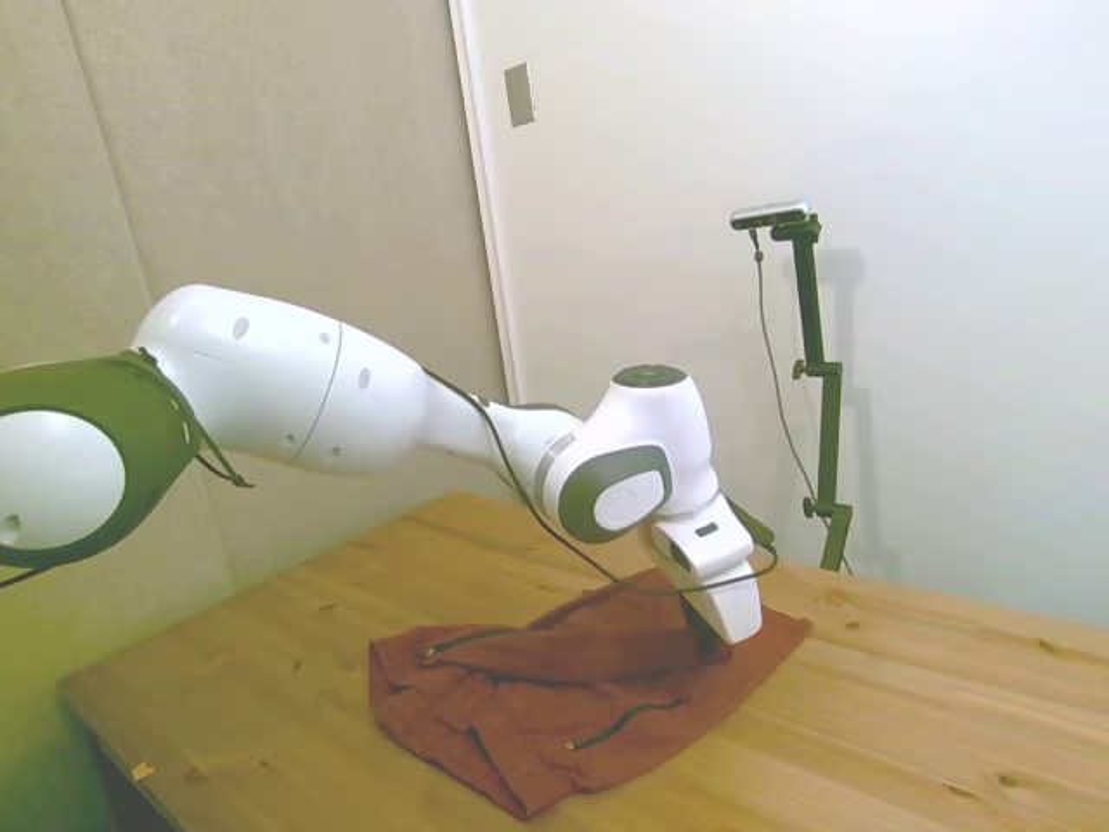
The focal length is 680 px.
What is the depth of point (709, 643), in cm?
74.3
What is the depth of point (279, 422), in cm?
43.5
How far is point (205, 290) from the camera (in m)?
0.428
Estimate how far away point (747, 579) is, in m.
0.621
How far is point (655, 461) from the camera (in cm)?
58.7
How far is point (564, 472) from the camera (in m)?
0.581
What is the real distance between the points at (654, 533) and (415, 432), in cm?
27.3
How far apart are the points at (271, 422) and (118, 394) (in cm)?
9.3
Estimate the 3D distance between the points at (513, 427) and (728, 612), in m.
0.262
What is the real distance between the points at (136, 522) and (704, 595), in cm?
48.2
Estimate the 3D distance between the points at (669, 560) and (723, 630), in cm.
10.2
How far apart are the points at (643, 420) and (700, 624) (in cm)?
26.5
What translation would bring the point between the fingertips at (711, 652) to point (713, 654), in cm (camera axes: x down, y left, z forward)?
-0.2, 0.1, -1.1
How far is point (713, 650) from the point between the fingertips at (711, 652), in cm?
1.5
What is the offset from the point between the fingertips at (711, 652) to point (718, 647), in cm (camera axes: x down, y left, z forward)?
-1.0, -0.5, -1.3
